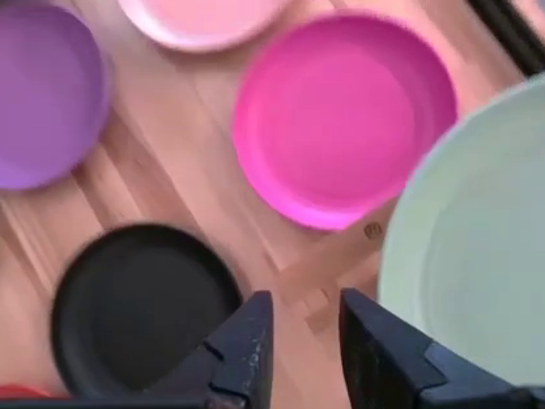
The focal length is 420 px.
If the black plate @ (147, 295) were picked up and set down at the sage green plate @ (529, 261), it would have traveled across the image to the right.
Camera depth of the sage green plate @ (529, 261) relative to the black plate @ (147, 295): closer.
